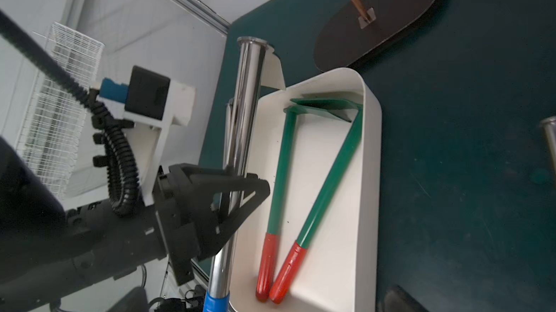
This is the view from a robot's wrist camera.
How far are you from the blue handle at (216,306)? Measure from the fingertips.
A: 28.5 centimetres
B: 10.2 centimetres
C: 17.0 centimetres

C

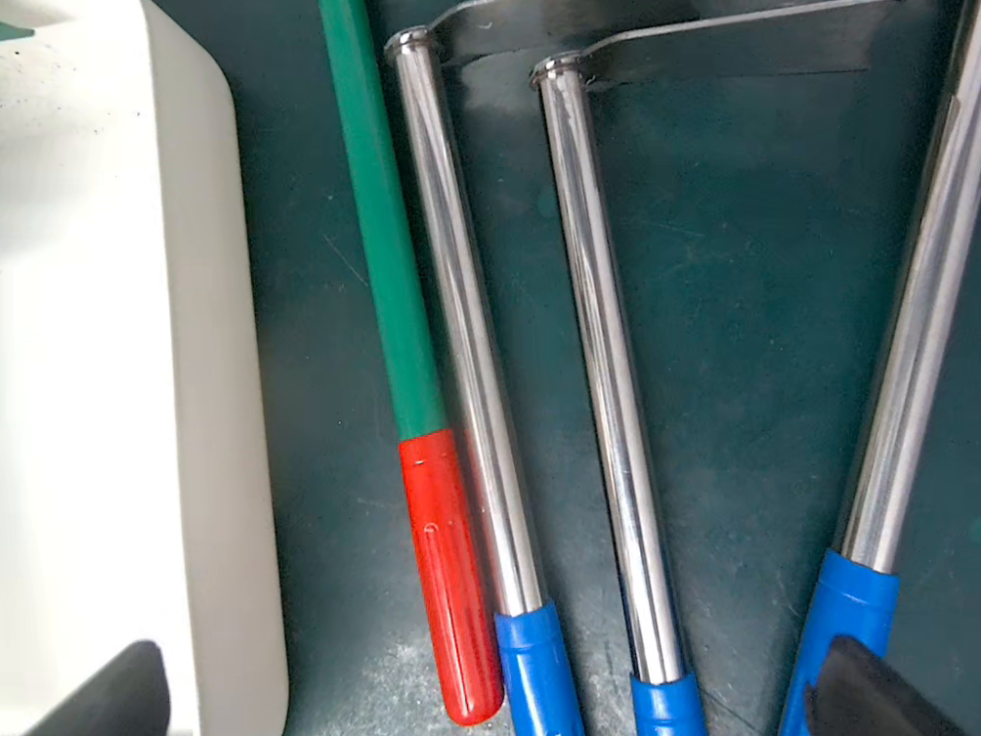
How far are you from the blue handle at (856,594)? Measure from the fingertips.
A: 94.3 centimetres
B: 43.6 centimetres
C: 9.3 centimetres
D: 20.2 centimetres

D

